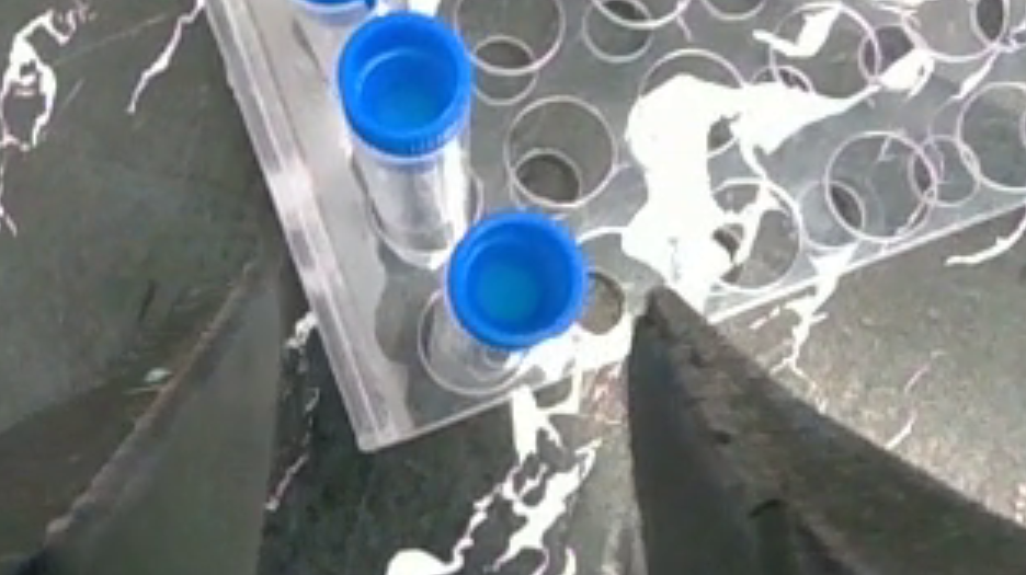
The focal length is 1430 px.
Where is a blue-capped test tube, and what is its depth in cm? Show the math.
Location: (406, 60)
Opposite edges: (353, 136), (465, 136)
Size in the image = 465 - 353 = 112 px
True size: about 1.0 cm
Depth = focal length * true size / size in the image = 1430 * 1.0 / 112 = 12.8 cm
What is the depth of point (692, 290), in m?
0.216
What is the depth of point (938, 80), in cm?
22.1
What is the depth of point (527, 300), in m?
0.131
